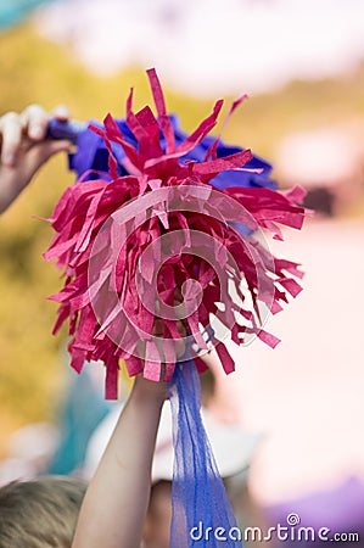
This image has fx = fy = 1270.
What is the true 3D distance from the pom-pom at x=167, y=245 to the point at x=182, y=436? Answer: approx. 0.22 meters
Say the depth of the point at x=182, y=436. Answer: approx. 1.47 meters
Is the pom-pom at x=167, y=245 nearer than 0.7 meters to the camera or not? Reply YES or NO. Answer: NO
